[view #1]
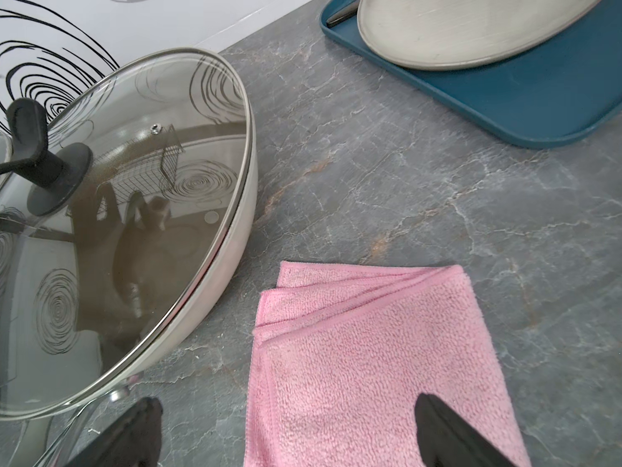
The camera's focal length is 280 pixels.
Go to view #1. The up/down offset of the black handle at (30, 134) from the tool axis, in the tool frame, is three inches up.
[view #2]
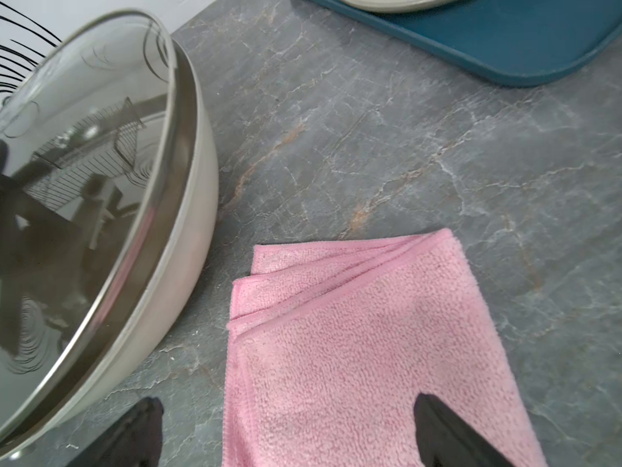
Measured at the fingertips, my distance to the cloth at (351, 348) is three inches.
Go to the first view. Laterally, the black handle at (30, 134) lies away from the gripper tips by seven inches to the left.
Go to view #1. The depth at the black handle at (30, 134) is eight inches.
